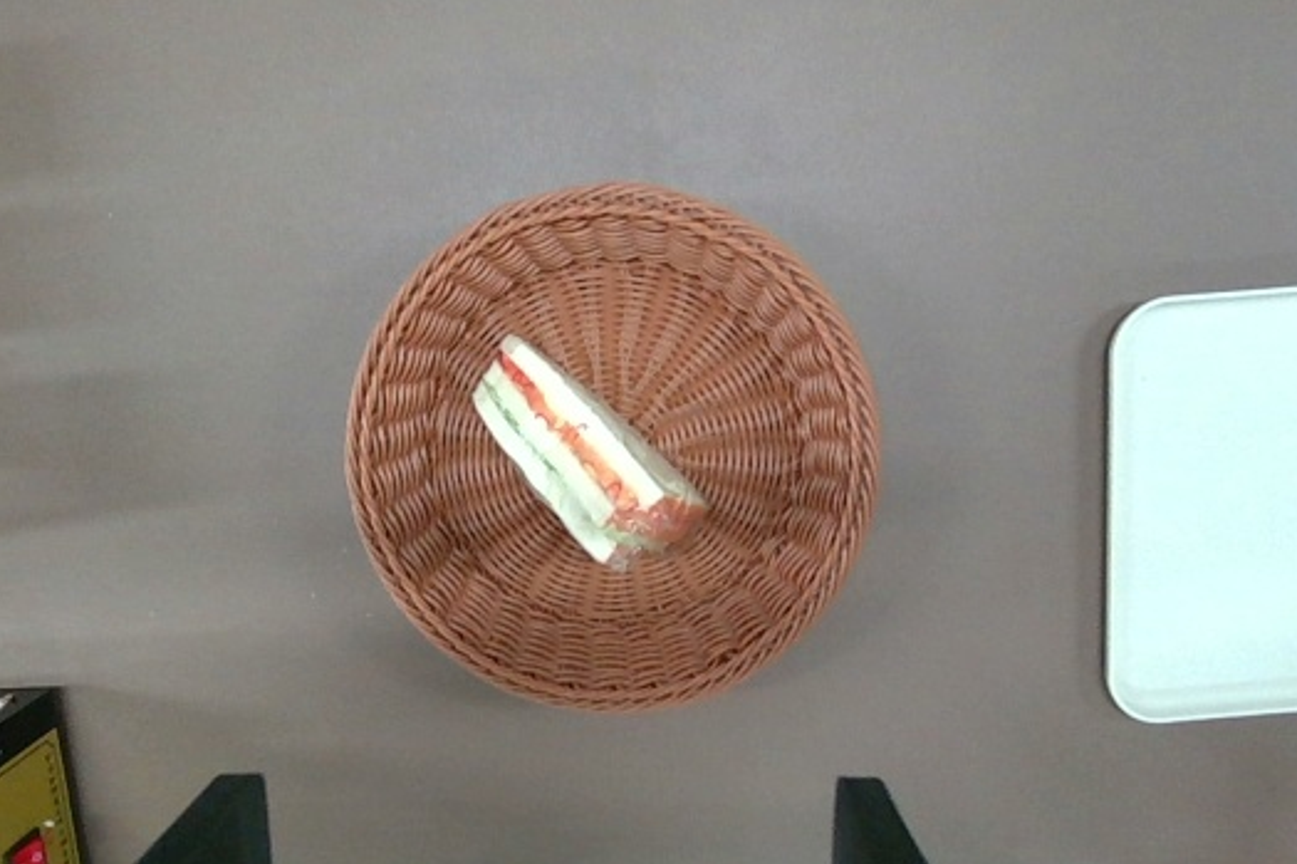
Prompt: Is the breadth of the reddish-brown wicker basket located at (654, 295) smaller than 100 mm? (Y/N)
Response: N.

